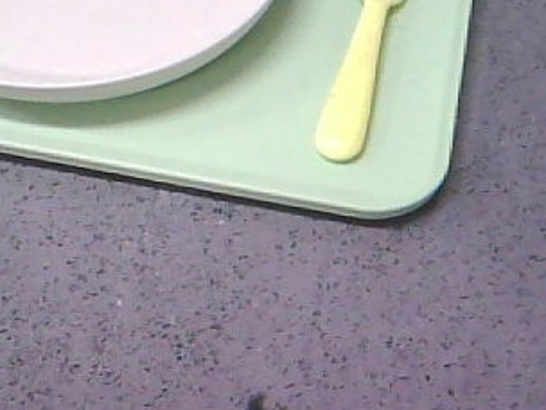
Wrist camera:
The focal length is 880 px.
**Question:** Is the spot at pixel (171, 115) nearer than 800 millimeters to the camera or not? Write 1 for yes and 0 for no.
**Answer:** 1

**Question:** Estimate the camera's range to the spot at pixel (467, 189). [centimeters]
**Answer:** 39.3

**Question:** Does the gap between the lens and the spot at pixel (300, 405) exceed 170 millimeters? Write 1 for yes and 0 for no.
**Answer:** 1

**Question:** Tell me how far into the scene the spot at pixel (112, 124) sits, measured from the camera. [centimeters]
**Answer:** 41.5

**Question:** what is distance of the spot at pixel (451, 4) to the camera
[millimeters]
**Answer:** 464

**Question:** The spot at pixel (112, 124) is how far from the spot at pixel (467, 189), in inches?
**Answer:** 6.5

